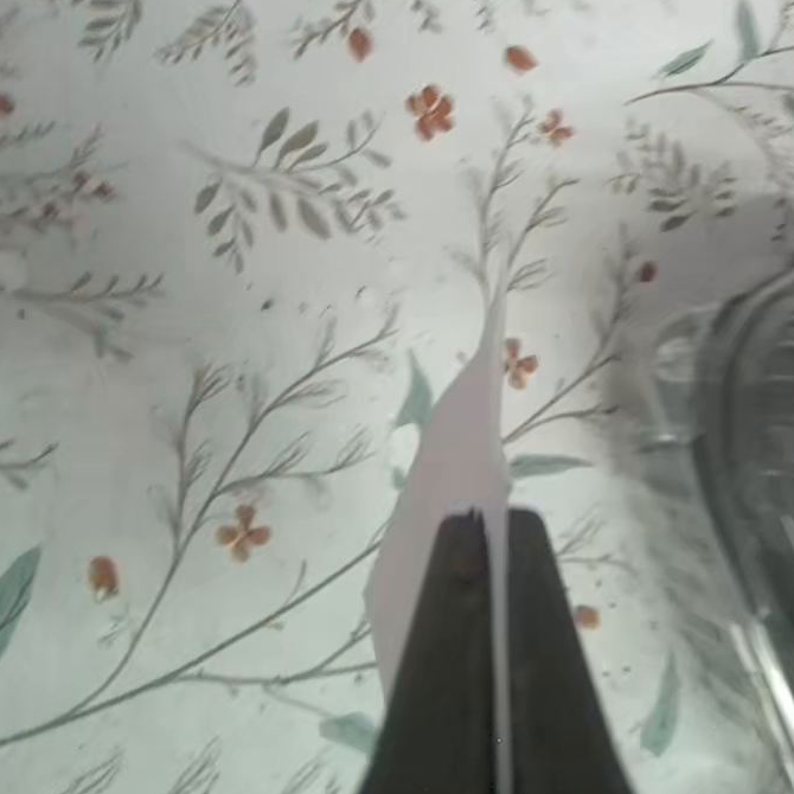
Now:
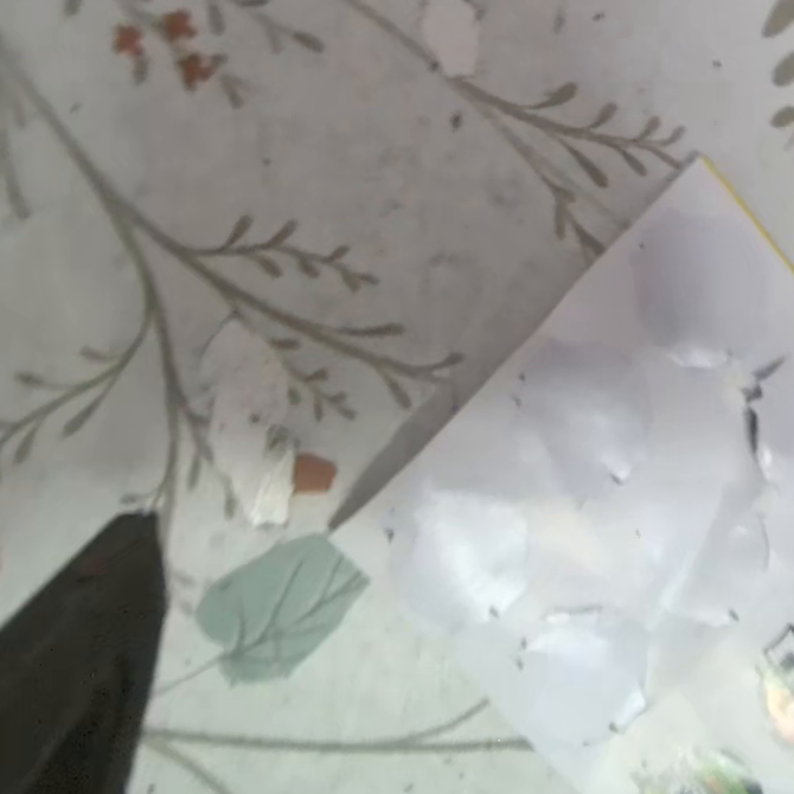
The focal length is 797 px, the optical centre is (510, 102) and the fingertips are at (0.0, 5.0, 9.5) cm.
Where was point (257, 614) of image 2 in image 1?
out of view
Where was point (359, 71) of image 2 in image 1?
out of view
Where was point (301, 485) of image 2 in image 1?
out of view
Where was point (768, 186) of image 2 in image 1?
[222, 288]
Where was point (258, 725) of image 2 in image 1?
out of view
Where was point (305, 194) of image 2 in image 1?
out of view
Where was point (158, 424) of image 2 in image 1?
out of view
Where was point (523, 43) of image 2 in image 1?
[53, 261]
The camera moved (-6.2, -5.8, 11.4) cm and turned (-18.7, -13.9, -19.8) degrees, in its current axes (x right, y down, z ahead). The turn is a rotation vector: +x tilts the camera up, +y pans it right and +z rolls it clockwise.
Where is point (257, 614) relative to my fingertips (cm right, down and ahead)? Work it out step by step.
Same point in image 1: out of view, so can't triangulate
Estimated depth ≈ 11.2 cm
Right of the camera ≈ -3.5 cm
Down from the camera ≈ 6.8 cm
From the fingertips = (right, down, depth) - fingertips = (-3.5, 6.8, 11.2) - (0.0, 5.0, 9.5) = (-3.5, 1.8, 1.7) cm
Would the fingertips close on that exact spot? no
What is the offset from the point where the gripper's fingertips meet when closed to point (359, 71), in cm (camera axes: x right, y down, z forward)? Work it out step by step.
Same point in image 1: out of view, so can't triangulate
Estimated depth ≈ 10.9 cm
Right of the camera = (x - centre x) · depth / focal length = (359 - 510) · 10.9 / 797 = -2.1 cm
Down from the camera = (y - centre y) · depth / focal length = (71 - 102) · 10.9 / 797 = -0.4 cm
From the fingertips = (right, down, depth) - fingertips = (-2.1, -0.4, 10.9) - (0.0, 5.0, 9.5) = (-2.1, -5.4, 1.4) cm
Would the fingertips close on that exact spot? no
